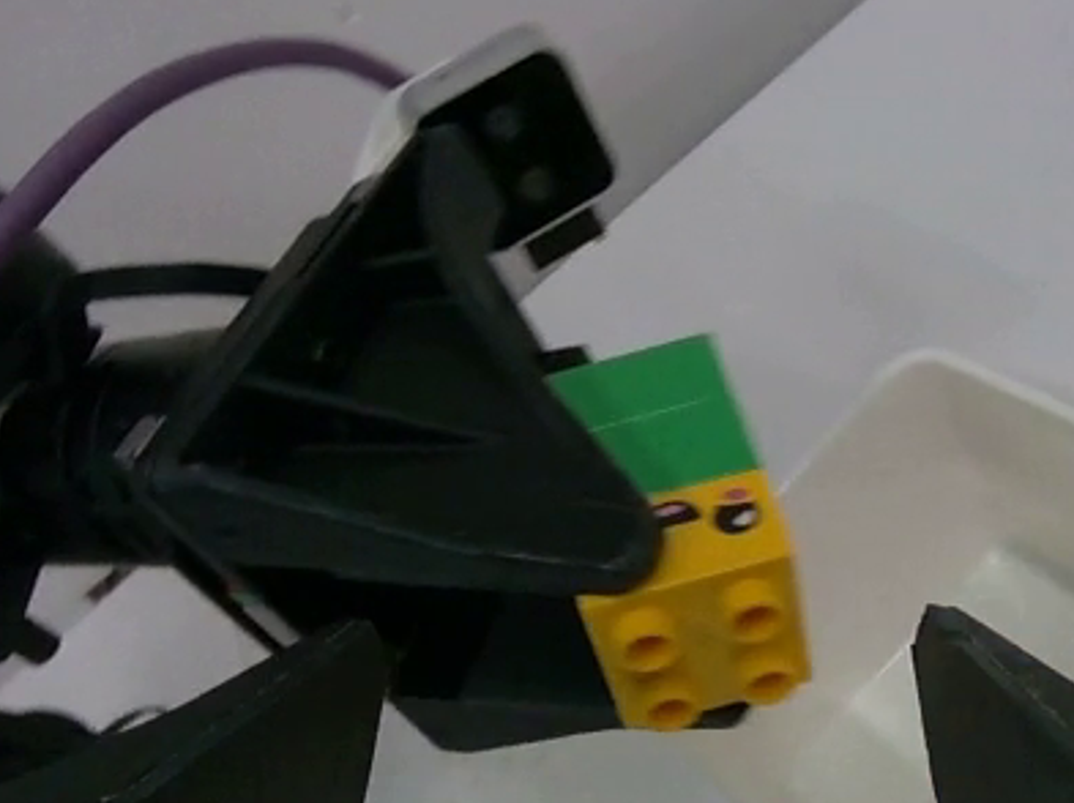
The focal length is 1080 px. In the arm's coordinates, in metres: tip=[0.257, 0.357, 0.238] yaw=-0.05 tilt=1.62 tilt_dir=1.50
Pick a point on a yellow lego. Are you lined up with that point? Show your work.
Yellow lego: at (695, 602)
Spot straight below the gripper: (662, 653)
Gap right in the picture ≈ 0.006 m
Gap up in the picture ≈ 0.006 m
Picture right, in the arm's axes = (cos(yaw), sin(yaw)) = (cos(-0.05), sin(-0.05)) = (0.999, -0.050)
Picture up, in the arm's axes = (-sin(yaw), cos(yaw)) = (0.050, 0.999)
Move = gap right × picture right + gap up × picture up = 0.006 × (0.999, -0.050) + 0.006 × (0.050, 0.999) = (0.006, 0.006) m
Target = tip + move = (0.257, 0.357) + (0.006, 0.006) = (0.263, 0.363) m
Distance to move = √(0.006² + 0.006²) = 0.008 m
Lined up (within 0.02 m)? 0.008 < 0.02, so yes
